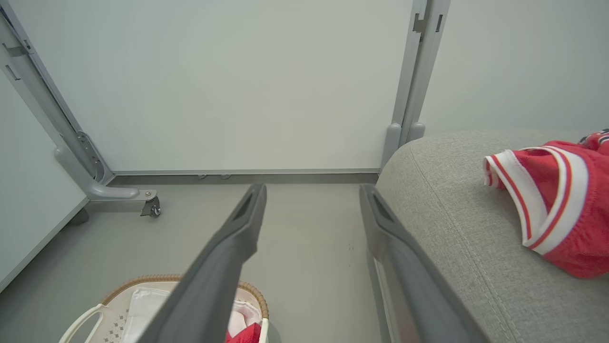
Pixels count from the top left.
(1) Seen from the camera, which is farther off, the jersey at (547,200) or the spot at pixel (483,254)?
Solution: The spot at pixel (483,254).
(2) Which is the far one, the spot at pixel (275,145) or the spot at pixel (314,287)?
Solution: The spot at pixel (275,145).
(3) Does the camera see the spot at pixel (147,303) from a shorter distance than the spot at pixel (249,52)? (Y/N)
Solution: Y.
